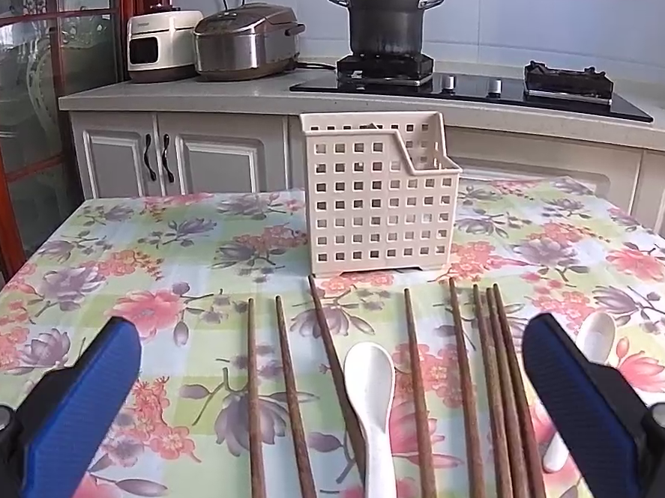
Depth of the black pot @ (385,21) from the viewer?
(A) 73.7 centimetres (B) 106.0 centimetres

B

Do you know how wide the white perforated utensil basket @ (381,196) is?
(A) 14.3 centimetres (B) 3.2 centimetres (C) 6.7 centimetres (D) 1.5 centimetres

A

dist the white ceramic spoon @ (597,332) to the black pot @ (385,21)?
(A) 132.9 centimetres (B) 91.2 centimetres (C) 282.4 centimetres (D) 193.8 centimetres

B

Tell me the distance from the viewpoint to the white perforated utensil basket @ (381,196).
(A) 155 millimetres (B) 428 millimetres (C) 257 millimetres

B

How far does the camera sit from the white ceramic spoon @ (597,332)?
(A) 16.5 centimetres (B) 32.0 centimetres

B

